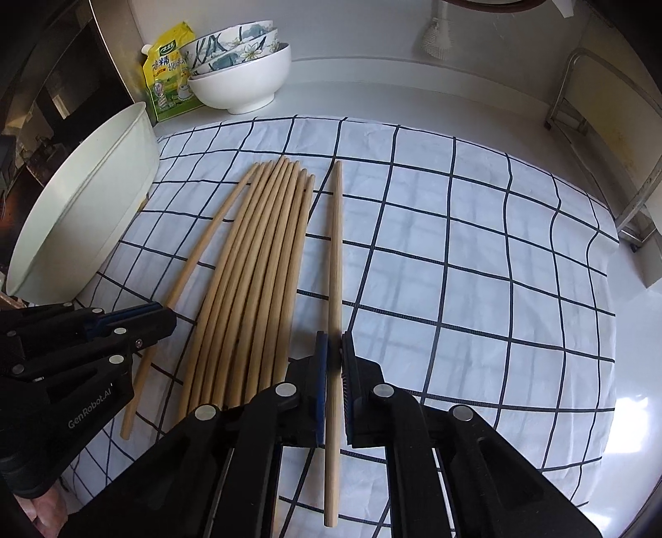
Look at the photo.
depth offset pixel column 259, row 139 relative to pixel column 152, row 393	8.3 centimeters
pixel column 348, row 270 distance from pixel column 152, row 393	15.2 centimeters
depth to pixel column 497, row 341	12.1 centimeters
